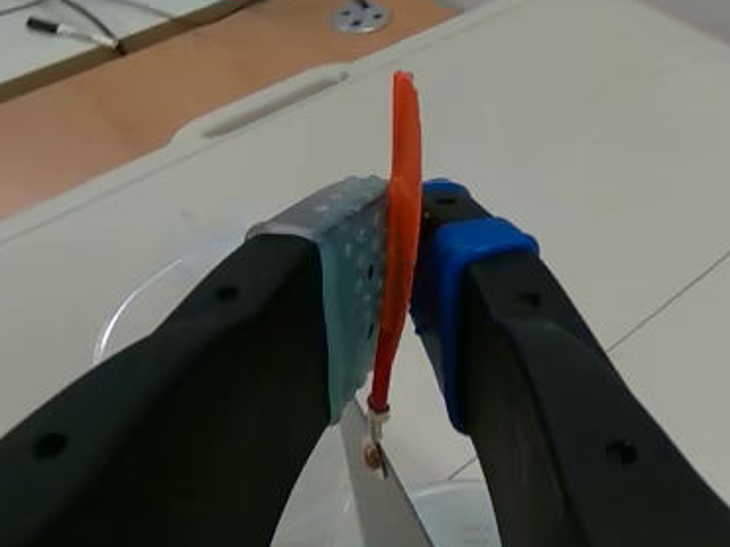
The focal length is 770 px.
Question: What's the depth of the surface at (557, 197) in this frame?
Answer: Roughly 42.6 cm

Question: What's the depth of the orange handle at (402, 217) in this frame?
Answer: Roughly 11.6 cm

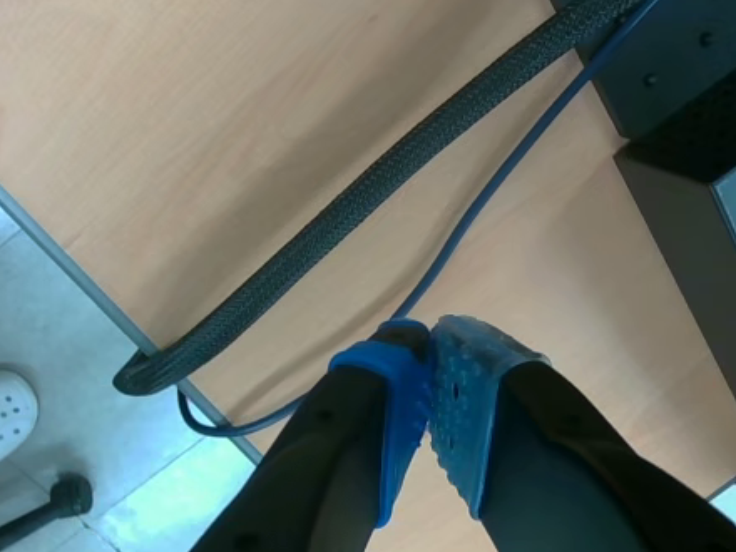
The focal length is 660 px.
Question: What's the depth of the surface at (286, 546) in this frame?
Answer: Roughly 6.6 cm

Question: What's the depth of the surface at (684, 273) in this frame?
Answer: Roughly 32.2 cm

